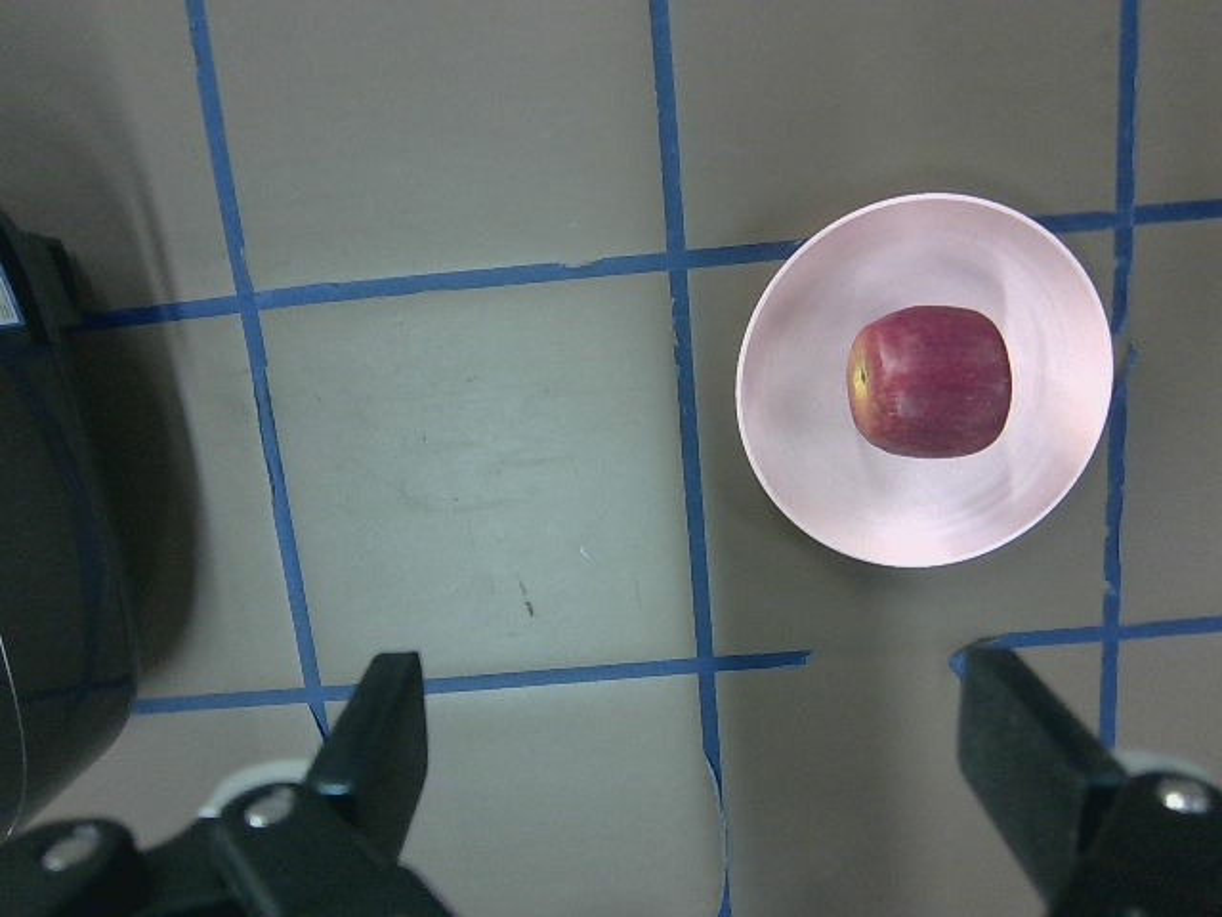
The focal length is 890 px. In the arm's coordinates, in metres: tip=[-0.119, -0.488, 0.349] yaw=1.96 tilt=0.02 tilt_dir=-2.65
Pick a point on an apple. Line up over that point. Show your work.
Apple: at (927, 363)
Where the gripper would land: (662, 409)
Gap right in the picture ≈ 0.122 m
Gap up in the picture ≈ 0.030 m
Picture right, in the arm's axes = (cos(yaw), sin(yaw)) = (cos(1.96), sin(1.96)) = (-0.379, 0.925)
Picture up, in the arm's axes = (-sin(yaw), cos(yaw)) = (-0.925, -0.379)
Move = gap right * picture right + gap up * picture up = 0.122 * (-0.379, 0.925) + 0.030 * (-0.925, -0.379) = (-0.074, 0.101) m
New position = tip + move = (-0.119, -0.488) + (-0.074, 0.101) = (-0.193, -0.387) m
Length of the move = sqrt((-0.074)^2 + 0.101^2) = 0.125 m
Already lined up (within 0.02 m)? 0.125 >= 0.02, so no
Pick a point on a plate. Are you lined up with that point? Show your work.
Plate: at (919, 249)
Where the gripper would land: (662, 409)
Gap right in the picture ≈ 0.136 m
Gap up in the picture ≈ 0.085 m
Picture right, in the arm's axes = (cos(yaw), sin(yaw)) = (cos(1.96), sin(1.96)) = (-0.379, 0.925)
Picture up, in the arm's axes = (-sin(yaw), cos(yaw)) = (-0.925, -0.379)
Move = gap right * picture right + gap up * picture up = 0.136 * (-0.379, 0.925) + 0.085 * (-0.925, -0.379) = (-0.130, 0.094) m
New position = tip + move = (-0.119, -0.488) + (-0.130, 0.094) = (-0.249, -0.394) m
Length of the move = sqrt((-0.130)^2 + 0.094^2) = 0.160 m
Lined up (within 0.02 m)? 0.160 >= 0.02, so no
